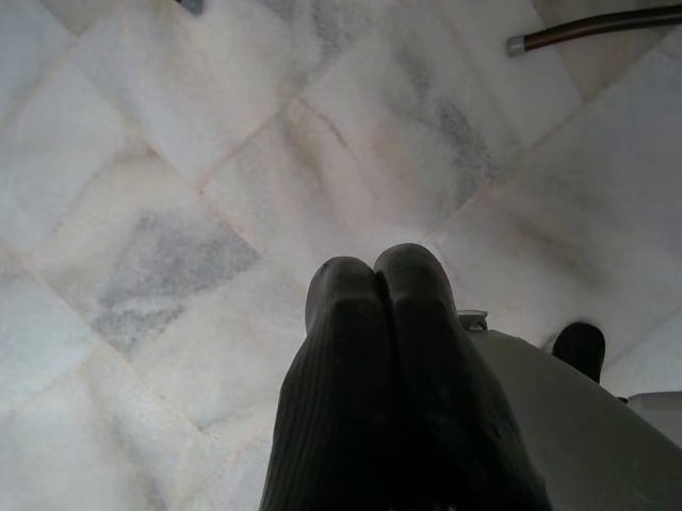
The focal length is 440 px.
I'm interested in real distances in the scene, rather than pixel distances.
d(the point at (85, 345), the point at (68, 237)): 0.16 metres
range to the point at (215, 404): 0.63 metres
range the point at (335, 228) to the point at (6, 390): 0.54 metres
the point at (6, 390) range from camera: 0.64 metres
